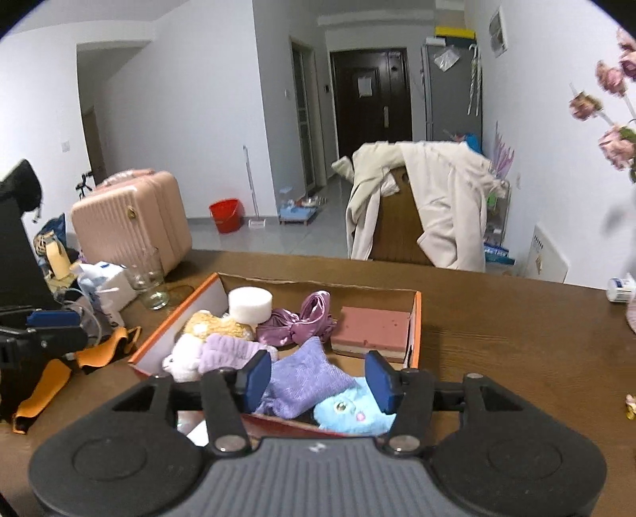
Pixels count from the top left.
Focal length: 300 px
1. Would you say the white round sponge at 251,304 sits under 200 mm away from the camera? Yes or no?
no
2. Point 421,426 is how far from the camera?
about 63 mm
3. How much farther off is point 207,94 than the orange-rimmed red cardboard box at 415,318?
about 1996 mm
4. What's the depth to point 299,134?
about 3163 mm
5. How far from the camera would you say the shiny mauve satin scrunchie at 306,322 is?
about 380 mm
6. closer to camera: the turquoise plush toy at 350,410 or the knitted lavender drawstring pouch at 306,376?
the turquoise plush toy
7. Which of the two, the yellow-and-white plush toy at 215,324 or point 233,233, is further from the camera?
point 233,233
